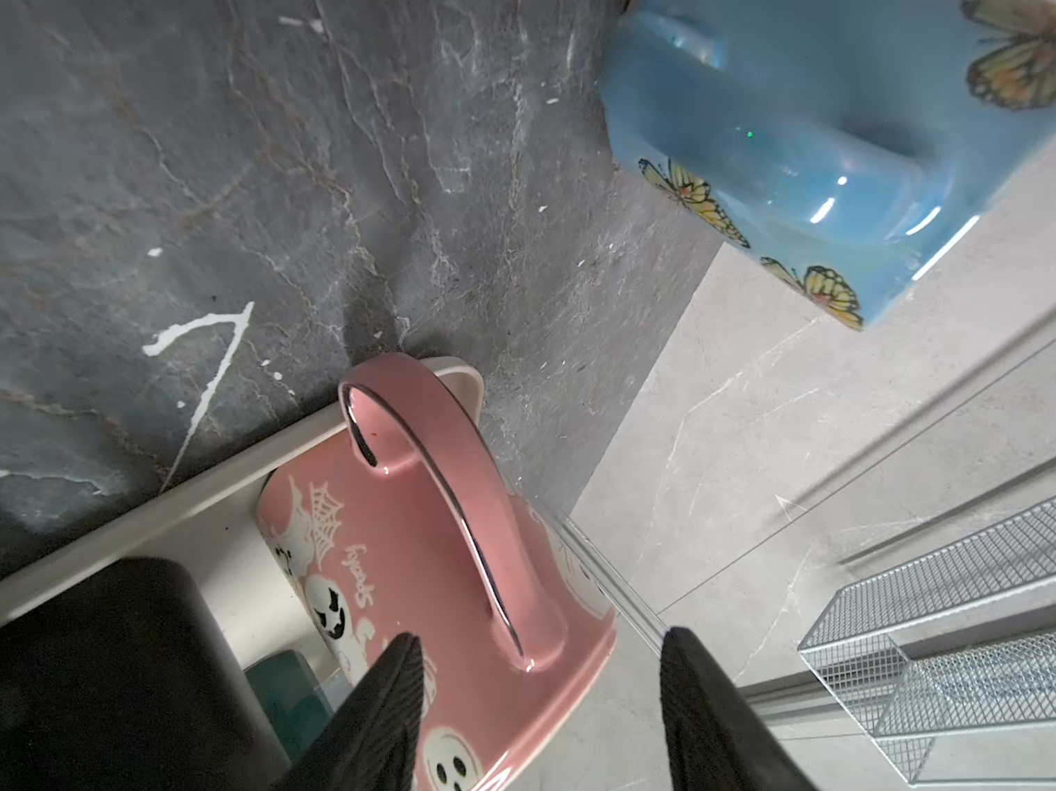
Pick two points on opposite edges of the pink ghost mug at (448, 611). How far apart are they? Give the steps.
Physical size ~ 11.1 cm
Opposite edges: (321, 443), (547, 742)
Apparent size = sqrt((547 - 321)**2 + (742 - 443)**2) = 375 px
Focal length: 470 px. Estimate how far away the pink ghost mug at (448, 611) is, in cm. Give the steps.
Distance from the camera = focal length * physical size / apparent size = 470 * 11.1 / 375 = 13.9 cm
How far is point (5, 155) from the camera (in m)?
0.074
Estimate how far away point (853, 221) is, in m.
0.118
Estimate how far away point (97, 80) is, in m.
0.076
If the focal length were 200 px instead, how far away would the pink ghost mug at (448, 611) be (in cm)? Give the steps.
Distance from the camera = focal length * physical size / apparent size = 200 * 11.1 / 375 = 5.9 cm
